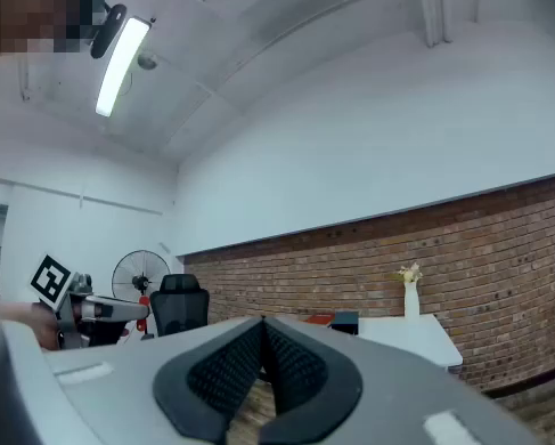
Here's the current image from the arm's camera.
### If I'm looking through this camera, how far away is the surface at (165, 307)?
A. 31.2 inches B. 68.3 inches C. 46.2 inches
C

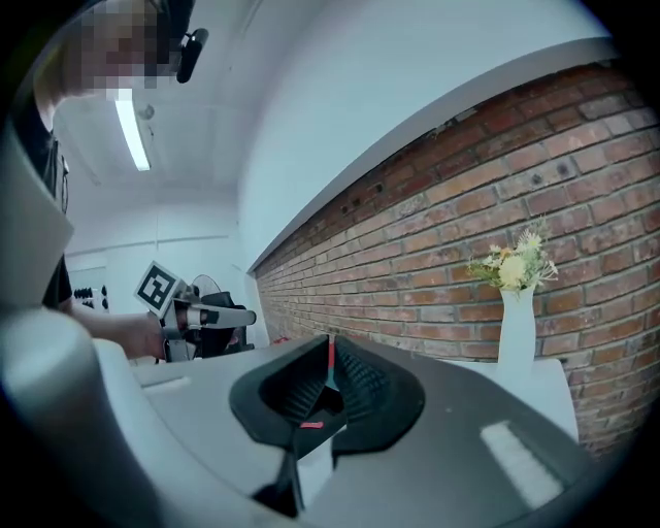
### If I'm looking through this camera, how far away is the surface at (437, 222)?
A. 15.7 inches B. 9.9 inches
A

